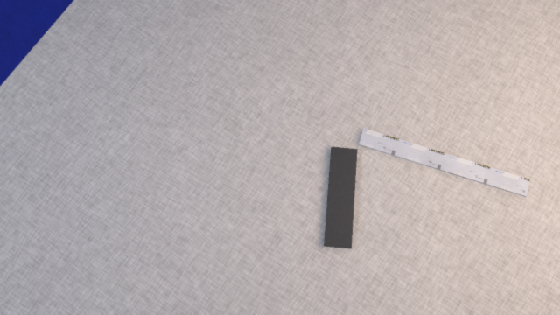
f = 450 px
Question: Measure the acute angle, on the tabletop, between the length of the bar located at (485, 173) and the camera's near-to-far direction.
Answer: 71°

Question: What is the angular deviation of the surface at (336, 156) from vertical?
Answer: 90°

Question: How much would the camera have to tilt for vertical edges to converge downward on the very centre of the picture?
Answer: 13°

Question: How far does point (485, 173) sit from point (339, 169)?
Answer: 177 millimetres

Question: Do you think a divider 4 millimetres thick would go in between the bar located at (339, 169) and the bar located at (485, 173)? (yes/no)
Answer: Yes

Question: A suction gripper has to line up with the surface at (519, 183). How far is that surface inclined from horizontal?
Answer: 0°

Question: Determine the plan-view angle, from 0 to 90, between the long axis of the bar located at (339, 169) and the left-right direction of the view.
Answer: 84°

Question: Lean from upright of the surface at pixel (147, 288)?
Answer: 90°

